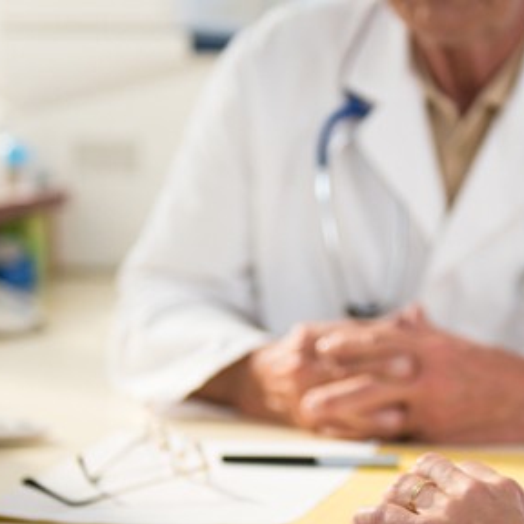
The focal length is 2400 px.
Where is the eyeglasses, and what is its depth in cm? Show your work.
Position in the image: (126, 466)
Edges: (26, 484), (202, 448)
Size in the image = √((202 - 26)² + (484 - 448)²) = 180 px
Real size ≈ 14.3 cm
Distance = focal length · real size / size in the image = 2400 · 14.3 / 180 = 190.7 cm
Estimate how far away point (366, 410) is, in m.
2.001
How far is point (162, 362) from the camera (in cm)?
219.7
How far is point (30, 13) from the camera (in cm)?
314.0
